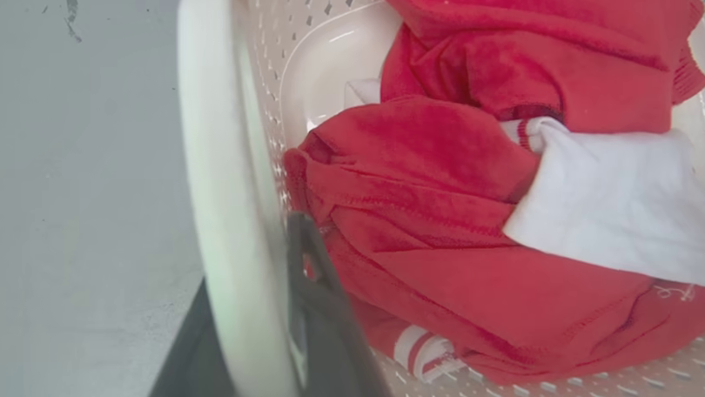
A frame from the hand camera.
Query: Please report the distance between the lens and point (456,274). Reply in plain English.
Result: That's 21 cm.
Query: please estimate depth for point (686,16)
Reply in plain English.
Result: It's about 24 cm away.
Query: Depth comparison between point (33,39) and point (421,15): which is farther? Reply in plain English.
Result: That's point (33,39).
